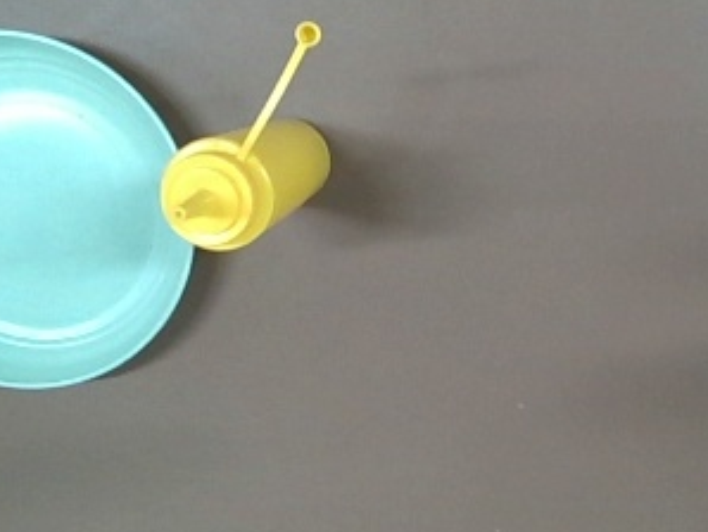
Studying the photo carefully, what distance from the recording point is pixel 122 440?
1.918 ft

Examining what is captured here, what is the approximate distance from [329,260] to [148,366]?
12.8 cm

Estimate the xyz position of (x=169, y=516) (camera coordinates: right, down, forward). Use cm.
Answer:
(-11.1, 15.4, 59.2)

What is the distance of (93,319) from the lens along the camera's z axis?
0.561 m

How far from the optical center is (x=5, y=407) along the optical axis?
1.938ft

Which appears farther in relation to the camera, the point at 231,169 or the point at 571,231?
the point at 571,231

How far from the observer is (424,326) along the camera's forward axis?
540mm

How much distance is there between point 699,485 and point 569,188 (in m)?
0.201

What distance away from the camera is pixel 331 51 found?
0.513 meters

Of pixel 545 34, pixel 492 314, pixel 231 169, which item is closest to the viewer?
pixel 231 169

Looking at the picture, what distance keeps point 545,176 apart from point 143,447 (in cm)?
29.2

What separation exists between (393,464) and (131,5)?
0.992 ft

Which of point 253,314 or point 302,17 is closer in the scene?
point 302,17

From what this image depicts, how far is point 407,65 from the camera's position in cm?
50.8

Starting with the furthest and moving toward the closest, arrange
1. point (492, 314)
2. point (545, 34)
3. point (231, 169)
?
point (492, 314)
point (545, 34)
point (231, 169)

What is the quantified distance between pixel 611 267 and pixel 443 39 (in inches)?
6.32

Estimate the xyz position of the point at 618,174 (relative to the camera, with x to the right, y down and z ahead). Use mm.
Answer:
(149, -52, 504)

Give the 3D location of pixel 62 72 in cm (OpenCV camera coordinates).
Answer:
(-15.6, -10.6, 52.6)

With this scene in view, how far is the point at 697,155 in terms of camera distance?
0.495m

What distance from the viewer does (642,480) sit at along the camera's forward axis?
543 millimetres

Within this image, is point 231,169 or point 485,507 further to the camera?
point 485,507

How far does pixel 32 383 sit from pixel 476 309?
0.255m

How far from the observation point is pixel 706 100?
19.20 inches
